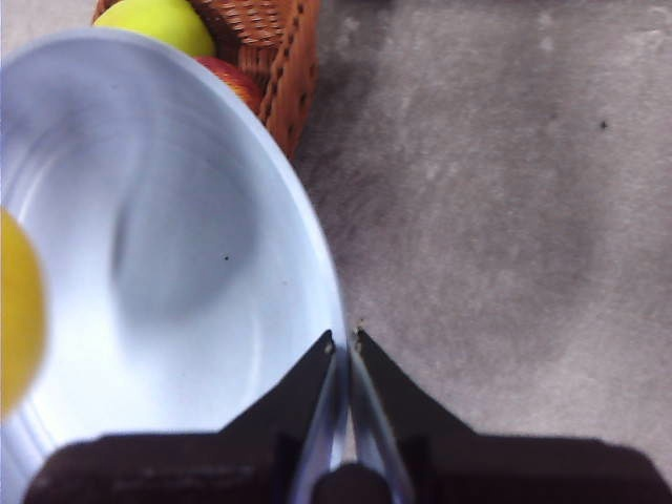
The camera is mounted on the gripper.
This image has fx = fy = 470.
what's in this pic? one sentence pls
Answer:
A gripper has its jaws at the rim of a pale round dish with something yellow at the left edge, next to a woven basket holding a yellow-green and a red round item, over a grey surface.
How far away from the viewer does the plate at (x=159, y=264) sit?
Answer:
approximately 18.1 centimeters
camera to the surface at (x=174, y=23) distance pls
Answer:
approximately 30.7 centimeters
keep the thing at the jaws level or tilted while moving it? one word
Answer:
Level
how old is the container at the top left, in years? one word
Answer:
Unknown
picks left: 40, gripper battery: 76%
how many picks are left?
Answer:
There are 40 picks left.
